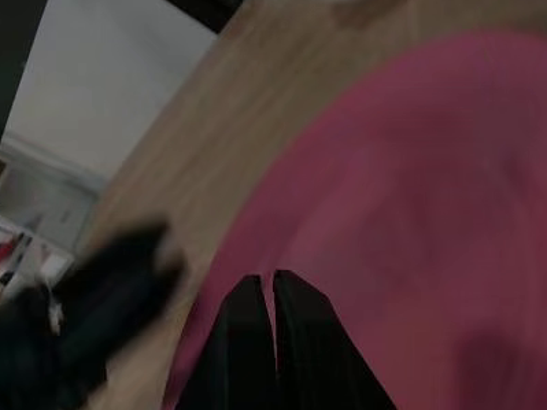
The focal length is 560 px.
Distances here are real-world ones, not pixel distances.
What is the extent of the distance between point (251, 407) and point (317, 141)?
0.193 m

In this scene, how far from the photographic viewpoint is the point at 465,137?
17.6cm

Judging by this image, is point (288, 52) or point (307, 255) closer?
point (307, 255)

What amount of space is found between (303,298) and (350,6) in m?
0.275

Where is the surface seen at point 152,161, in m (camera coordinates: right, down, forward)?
(-0.132, -0.048, 0.591)

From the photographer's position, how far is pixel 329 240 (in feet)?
0.764

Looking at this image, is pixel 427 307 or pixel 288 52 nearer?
pixel 427 307

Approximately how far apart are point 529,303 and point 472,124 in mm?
60

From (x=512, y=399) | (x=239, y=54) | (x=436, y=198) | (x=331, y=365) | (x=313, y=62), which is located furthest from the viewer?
(x=239, y=54)

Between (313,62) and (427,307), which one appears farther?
(313,62)

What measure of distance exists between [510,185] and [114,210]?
1.823 ft

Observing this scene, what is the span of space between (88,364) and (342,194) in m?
0.135

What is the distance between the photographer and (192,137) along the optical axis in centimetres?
51.0

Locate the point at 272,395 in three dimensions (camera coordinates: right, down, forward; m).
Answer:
(0.000, 0.024, 0.071)

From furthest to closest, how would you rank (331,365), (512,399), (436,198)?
1. (436,198)
2. (512,399)
3. (331,365)

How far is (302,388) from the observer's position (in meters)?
0.073

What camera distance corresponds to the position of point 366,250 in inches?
8.18

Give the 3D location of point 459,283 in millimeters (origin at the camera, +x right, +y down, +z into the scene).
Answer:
(51, 22, 159)

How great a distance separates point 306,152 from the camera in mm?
259

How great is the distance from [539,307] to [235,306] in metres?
0.081

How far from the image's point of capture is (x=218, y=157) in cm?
41.4

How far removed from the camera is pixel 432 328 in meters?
0.161

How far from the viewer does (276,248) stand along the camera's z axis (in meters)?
0.264
